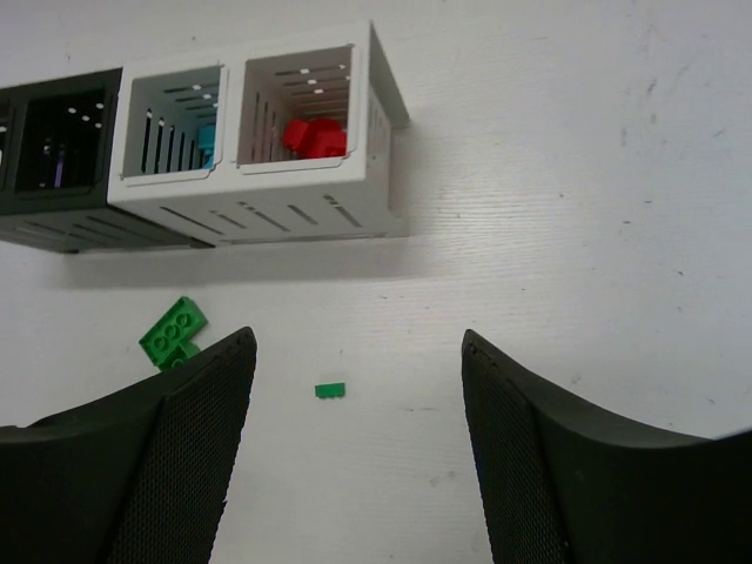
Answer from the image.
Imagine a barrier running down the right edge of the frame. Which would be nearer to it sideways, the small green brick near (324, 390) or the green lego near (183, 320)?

The small green brick.

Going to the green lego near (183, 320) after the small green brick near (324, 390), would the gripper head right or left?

Left.

